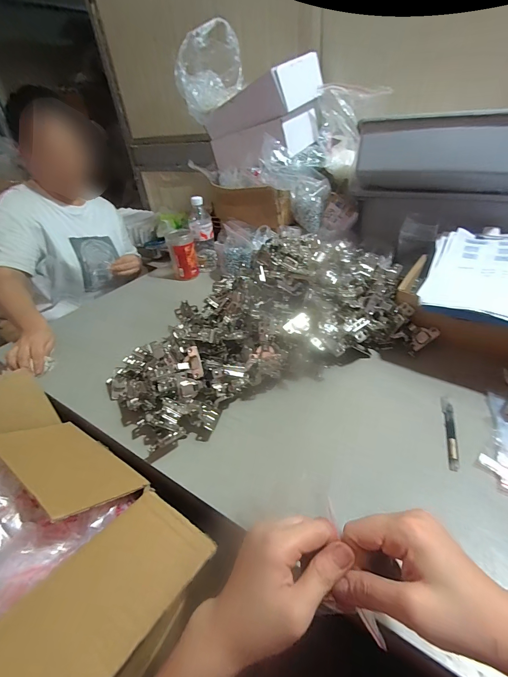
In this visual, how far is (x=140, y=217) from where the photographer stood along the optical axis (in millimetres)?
1412

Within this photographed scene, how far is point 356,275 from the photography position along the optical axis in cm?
72.9

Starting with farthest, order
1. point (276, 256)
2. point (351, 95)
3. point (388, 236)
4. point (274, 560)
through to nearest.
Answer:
point (351, 95), point (388, 236), point (276, 256), point (274, 560)

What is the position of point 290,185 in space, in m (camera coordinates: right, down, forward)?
(0.100, -0.423, 0.872)

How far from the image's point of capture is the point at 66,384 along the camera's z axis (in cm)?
79.8

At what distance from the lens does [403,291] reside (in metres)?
0.628

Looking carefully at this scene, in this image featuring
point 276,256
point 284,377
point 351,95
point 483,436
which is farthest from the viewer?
point 351,95

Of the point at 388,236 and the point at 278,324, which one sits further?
the point at 388,236

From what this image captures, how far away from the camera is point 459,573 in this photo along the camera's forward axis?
0.213 metres

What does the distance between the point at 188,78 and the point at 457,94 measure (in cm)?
70.7

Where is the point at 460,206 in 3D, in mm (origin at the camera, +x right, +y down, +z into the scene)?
(452, -290, 691)

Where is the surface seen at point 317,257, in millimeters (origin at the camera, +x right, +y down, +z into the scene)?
(141, -182, 703)

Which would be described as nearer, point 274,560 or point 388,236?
point 274,560

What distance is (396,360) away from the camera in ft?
2.054

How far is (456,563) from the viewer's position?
8.54 inches

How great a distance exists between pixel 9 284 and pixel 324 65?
1.052m

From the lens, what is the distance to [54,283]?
38.16 inches

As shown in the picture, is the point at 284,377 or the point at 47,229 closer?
the point at 284,377

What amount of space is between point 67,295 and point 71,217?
24.0 cm

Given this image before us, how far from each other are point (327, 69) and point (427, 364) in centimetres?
87.0

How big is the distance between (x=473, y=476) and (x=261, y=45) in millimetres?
1229

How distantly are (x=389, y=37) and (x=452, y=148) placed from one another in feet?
1.341

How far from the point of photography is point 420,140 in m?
0.672
